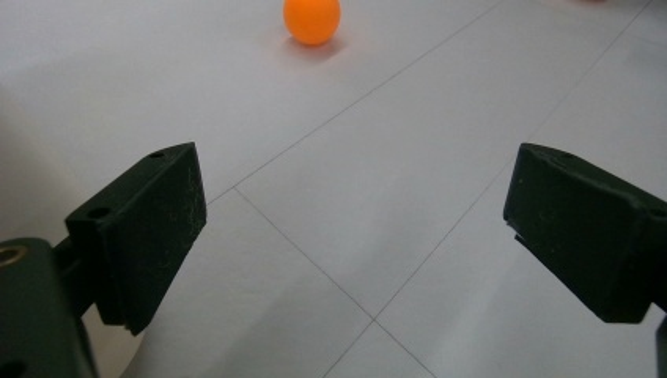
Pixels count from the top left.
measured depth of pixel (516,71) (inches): 9.2
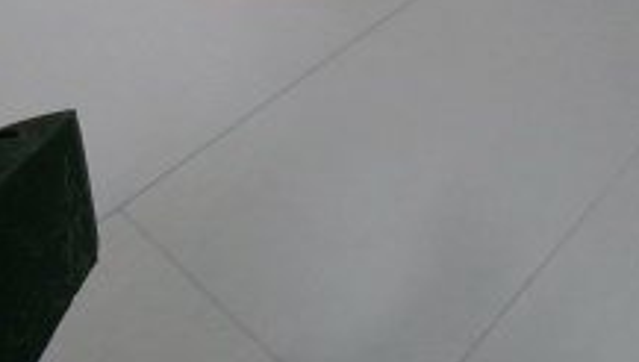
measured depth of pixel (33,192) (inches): 3.1
